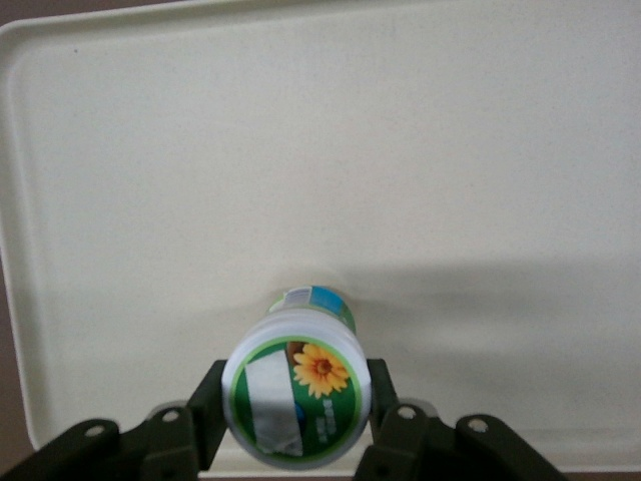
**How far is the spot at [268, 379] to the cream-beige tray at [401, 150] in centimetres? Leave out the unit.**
14.1

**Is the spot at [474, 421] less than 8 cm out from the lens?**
no

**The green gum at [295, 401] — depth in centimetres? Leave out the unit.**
13.2

